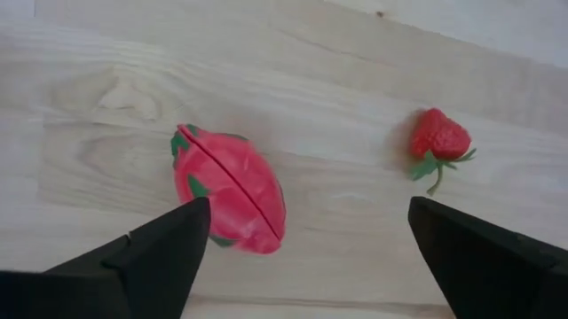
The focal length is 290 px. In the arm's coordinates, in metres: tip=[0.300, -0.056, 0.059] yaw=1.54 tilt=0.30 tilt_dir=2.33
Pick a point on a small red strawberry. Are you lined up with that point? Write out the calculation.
Small red strawberry: pixel (440, 140)
Spot straight below the gripper: (278, 177)
Error right in the picture ≈ 0.097 m
Error up in the picture ≈ 0.023 m
Picture right, in the arm's axes = (cos(yaw), sin(yaw)) = (cos(1.54), sin(1.54)) = (0.031, 1.000)
Picture up, in the arm's axes = (-sin(yaw), cos(yaw)) = (-1.000, 0.031)
Move = error right · picture right + error up · picture up = 0.097 · (0.031, 1.000) + 0.023 · (-1.000, 0.031) = (-0.020, 0.098) m
Goal = tip + move = (0.300, -0.056) + (-0.020, 0.098) = (0.280, 0.042) m
Length of the move = √((-0.020)² + 0.098²) = 0.100 m
Lined up (within 0.02 m)? 0.100 ≥ 0.02, so no
